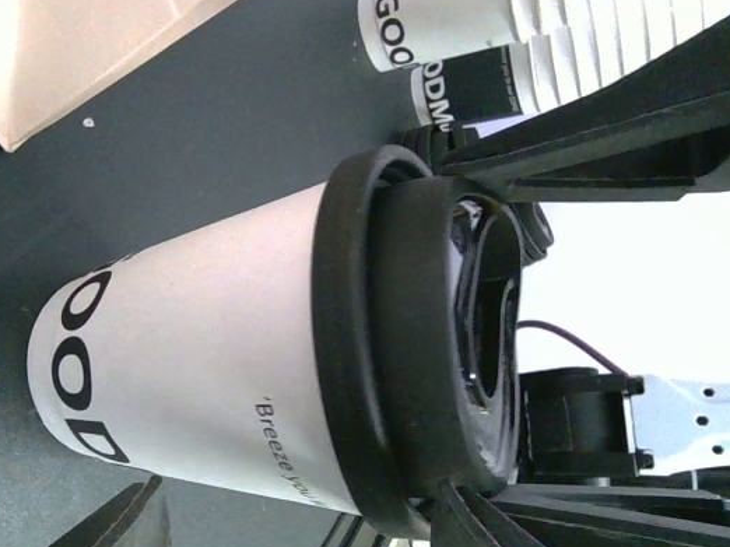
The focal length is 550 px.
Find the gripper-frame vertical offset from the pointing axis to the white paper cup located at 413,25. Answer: The TCP, moving up or down in gripper coordinates to center on the white paper cup located at 413,25, needs to go 96 mm up.
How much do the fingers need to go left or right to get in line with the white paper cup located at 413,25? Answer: Centering the tool tip on the white paper cup located at 413,25 calls for a sideways translation of 78 mm right.
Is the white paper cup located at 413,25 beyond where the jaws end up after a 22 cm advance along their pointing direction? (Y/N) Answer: Y
